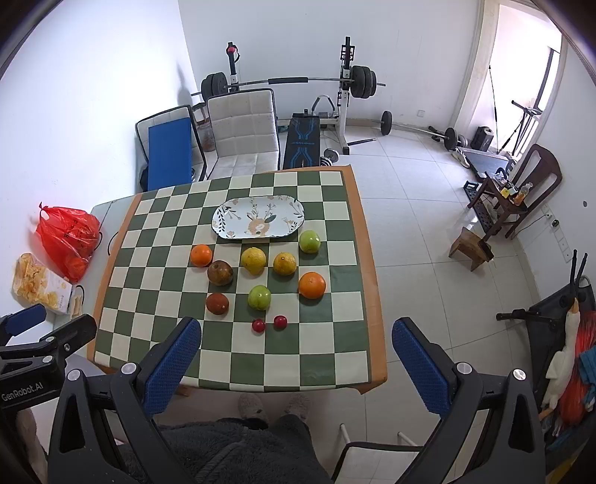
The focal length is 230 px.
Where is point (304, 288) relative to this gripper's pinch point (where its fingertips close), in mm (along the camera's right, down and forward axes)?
(18, 46, 396)

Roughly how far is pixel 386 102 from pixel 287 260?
2.407 metres

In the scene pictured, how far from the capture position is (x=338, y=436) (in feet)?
2.847

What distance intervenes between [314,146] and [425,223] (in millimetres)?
1071

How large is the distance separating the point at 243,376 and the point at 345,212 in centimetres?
53.0

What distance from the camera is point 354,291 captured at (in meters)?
0.551

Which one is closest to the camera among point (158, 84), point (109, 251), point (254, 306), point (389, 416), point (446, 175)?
point (254, 306)

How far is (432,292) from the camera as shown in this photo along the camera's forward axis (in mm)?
1256

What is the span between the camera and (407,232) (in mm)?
1491

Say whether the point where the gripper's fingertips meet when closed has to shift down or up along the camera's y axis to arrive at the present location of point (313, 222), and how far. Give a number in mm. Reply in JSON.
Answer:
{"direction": "up", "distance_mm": 123}

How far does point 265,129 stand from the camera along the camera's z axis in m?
1.200

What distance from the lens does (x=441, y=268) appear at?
1.338 metres

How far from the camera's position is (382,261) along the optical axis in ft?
4.527

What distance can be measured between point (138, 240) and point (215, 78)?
159.0 cm

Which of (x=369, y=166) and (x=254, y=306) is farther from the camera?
(x=369, y=166)

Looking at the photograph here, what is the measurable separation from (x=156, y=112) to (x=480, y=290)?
2.660 metres

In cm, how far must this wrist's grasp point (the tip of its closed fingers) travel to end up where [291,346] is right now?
39.9

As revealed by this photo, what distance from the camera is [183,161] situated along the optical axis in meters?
1.120

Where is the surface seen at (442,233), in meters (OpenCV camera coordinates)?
(1.104, -0.143, 1.482)

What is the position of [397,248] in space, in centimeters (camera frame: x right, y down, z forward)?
(67.3, -3.2, 142.9)

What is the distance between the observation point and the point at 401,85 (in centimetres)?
175.9

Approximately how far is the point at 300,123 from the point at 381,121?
959 mm

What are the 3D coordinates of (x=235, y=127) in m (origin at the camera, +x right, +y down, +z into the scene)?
(-0.358, -0.740, 1.181)

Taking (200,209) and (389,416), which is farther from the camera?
(389,416)

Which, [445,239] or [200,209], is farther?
[445,239]

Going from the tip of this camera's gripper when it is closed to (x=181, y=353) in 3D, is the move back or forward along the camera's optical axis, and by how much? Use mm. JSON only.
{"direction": "back", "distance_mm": 40}

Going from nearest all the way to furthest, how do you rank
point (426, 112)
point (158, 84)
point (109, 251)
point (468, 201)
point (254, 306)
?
1. point (254, 306)
2. point (109, 251)
3. point (158, 84)
4. point (468, 201)
5. point (426, 112)
